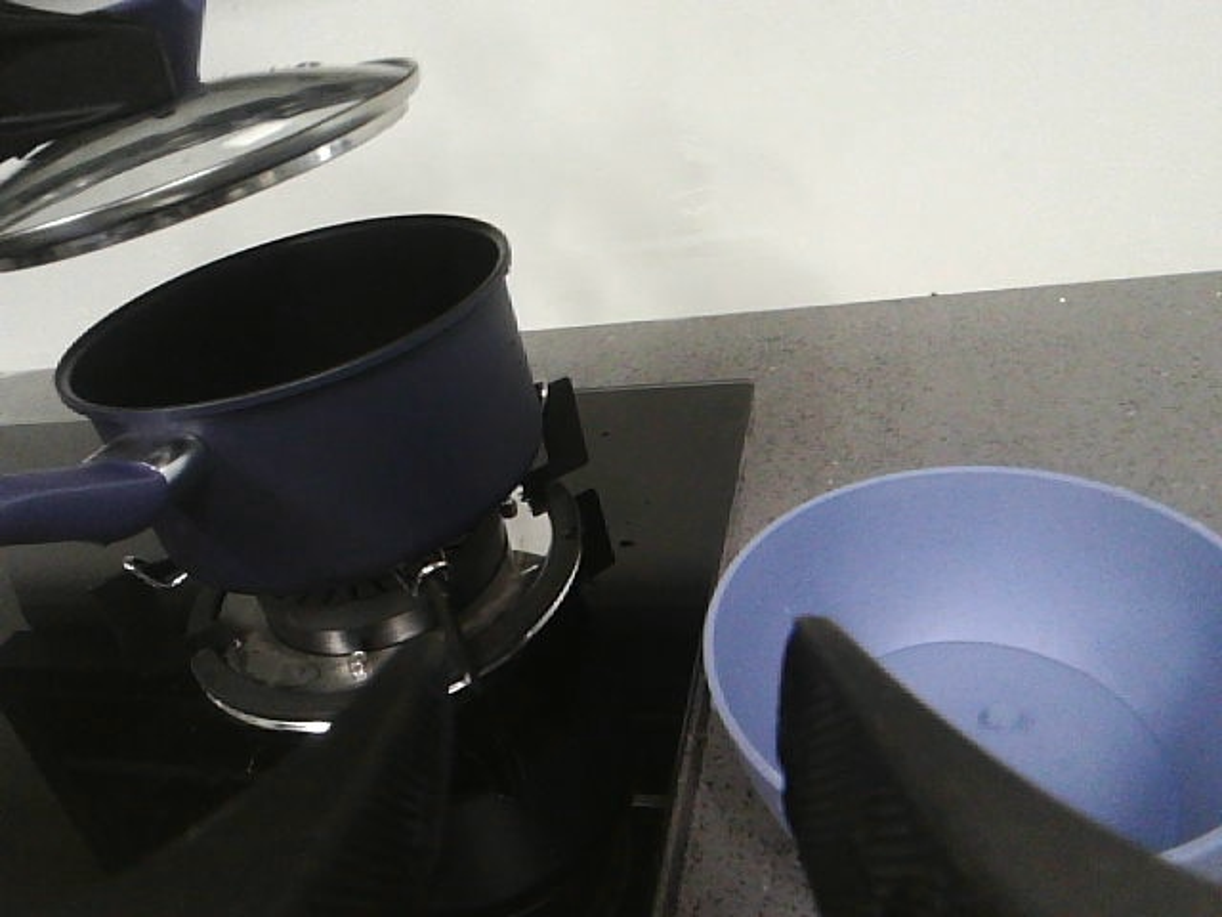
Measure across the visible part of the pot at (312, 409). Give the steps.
Real size ≈ 15.6 cm
Opposite edges: (94, 454), (528, 366)
Apparent size = sqrt((528 - 94)^2 + (454 - 366)^2) = 443 px
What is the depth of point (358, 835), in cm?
7.7
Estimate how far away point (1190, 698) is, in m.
0.265
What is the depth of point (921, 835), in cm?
7.1
